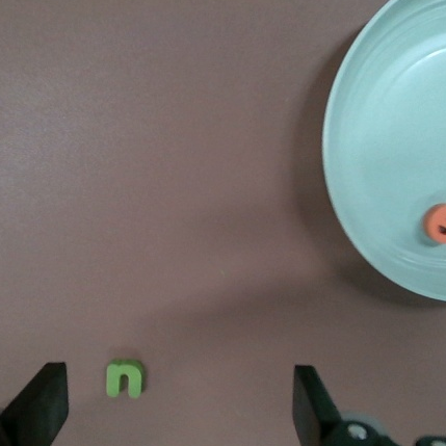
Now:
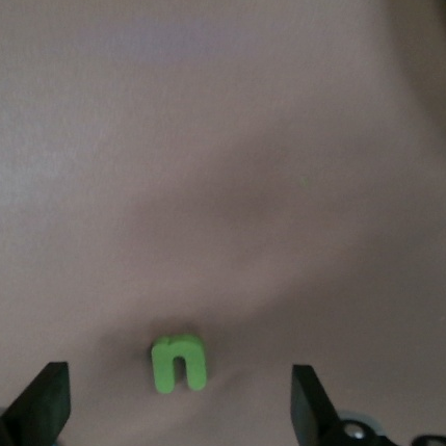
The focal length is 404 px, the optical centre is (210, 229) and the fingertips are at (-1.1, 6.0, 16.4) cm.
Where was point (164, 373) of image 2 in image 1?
[113, 384]
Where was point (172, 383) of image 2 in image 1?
[117, 391]
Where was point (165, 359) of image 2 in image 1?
[115, 375]
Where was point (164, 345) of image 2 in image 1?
[116, 365]
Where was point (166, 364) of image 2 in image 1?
[115, 378]
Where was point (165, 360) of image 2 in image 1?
[115, 375]
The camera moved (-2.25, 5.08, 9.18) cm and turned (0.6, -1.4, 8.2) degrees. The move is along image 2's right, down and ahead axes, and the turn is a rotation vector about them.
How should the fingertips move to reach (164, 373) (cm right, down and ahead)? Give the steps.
Match in image 1: (113, 384)
Lens distortion: small
Without the rotation = (113, 384) rotated by (-0.6, 1.4, -8.2) degrees = (146, 400)
Parallax in y = 400 − 373 = 27 px
Pixels from centre = 400 − 229 = 171 px
Depth = (focal length × move down − pixels from centre × move ahead) / parallax = (404 × 5.08 − 171 × 9.18) / 27 = (2052.32 − 1569.78) / 27 = 482.54 / 27 = 17.9 cm
Right of the camera = (x − centre x) × depth / focal length = (164 − 210) × 17.9 / 404 = -2.0 cm
Down from the camera = (y − centre y) × depth / focal length = (373 − 229) × 17.9 / 404 = 6.4 cm
Offset = (right, down, depth) − fingertips = (-2.0, 6.4, 17.9) − (-1.1, 6.0, 16.4) = (-0.9, 0.4, 1.5) cm
If I closed now, would that point be between the fingertips? maybe
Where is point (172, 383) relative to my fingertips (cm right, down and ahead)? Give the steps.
Match in image 1: (117, 391)
Lens distortion: small
Without the rotation = (117, 391) rotated by (-0.6, 1.4, -8.2) degrees = (151, 406)
Parallax in y = 406 − 383 = 23 px
Pixels from centre = 406 − 229 = 177 px
Depth = (focal length × move down − pixels from centre × move ahead) / parallax = (404 × 5.08 − 177 × 9.18) / 23 = (2052.32 − 1624.86) / 23 = 427.46 / 23 = 18.6 cm
Right of the camera = (x − centre x) × depth / focal length = (172 − 210) × 18.6 / 404 = -1.7 cm
Down from the camera = (y − centre y) × depth / focal length = (383 − 229) × 18.6 / 404 = 7.1 cm
Offset = (right, down, depth) − fingertips = (-1.7, 7.1, 18.6) − (-1.1, 6.0, 16.4) = (-0.6, 1.1, 2.2) cm
If I closed now, would that point be between the fingertips? no
